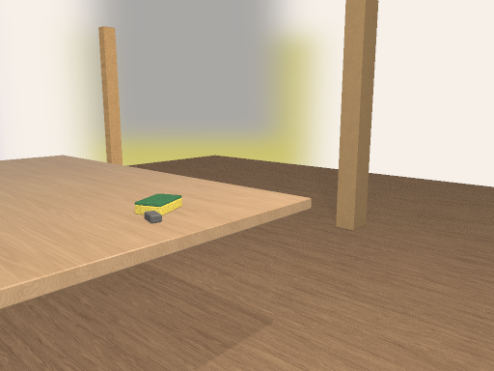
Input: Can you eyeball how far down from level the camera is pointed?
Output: approx. 11 deg
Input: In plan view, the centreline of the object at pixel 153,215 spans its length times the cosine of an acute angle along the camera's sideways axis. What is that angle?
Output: approx. 58 deg
